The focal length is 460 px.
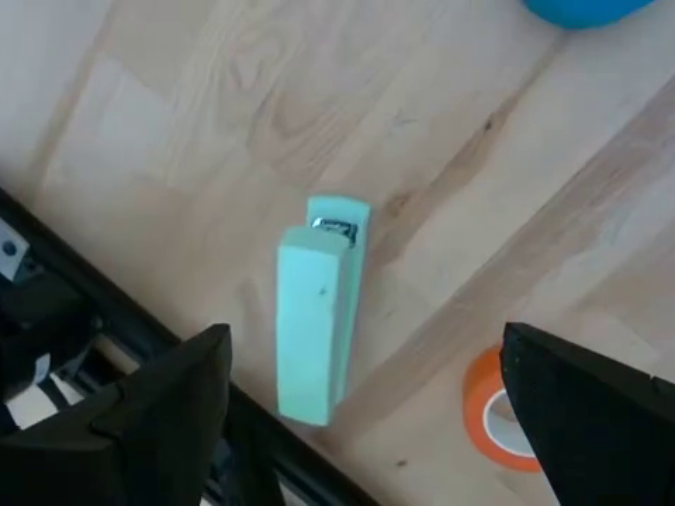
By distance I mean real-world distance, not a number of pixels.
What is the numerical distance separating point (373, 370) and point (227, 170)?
144mm

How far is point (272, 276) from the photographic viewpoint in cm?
27.1

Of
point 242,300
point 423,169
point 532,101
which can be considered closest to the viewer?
point 532,101

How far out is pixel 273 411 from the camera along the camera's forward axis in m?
0.298

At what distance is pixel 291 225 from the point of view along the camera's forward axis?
0.843 ft

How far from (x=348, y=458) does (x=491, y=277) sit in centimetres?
15.5

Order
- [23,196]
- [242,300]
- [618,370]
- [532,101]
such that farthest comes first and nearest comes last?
[23,196] → [242,300] → [532,101] → [618,370]

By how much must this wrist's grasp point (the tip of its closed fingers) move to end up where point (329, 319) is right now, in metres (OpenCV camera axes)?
(-0.009, 0.010, 0.098)

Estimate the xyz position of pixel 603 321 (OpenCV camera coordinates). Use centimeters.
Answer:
(12.9, 3.3, 22.5)

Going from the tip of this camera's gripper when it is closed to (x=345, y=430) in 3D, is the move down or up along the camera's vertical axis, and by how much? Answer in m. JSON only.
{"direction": "down", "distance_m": 0.094}

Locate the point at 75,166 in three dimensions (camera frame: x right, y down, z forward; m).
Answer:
(-0.170, -0.056, 0.287)

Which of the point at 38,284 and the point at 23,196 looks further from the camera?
the point at 23,196

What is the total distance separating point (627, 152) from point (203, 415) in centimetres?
20.3

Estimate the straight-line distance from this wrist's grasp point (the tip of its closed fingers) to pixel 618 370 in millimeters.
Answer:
52

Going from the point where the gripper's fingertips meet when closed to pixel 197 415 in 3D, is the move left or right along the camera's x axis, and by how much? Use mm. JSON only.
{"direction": "left", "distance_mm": 32}

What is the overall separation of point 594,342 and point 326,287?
0.454ft

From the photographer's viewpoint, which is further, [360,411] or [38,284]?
[360,411]

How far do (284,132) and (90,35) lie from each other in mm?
130

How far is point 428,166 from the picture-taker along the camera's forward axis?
8.90 inches

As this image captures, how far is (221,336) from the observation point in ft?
0.323

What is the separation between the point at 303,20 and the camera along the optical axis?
0.725ft

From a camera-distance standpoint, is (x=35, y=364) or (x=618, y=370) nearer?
(x=618, y=370)

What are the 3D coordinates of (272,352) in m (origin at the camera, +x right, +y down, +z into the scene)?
(-0.042, 0.063, 0.287)

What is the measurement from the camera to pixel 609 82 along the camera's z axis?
195 mm

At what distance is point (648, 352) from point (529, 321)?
55 millimetres

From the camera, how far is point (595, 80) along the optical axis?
19.6 centimetres

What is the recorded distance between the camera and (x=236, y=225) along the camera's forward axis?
0.267m
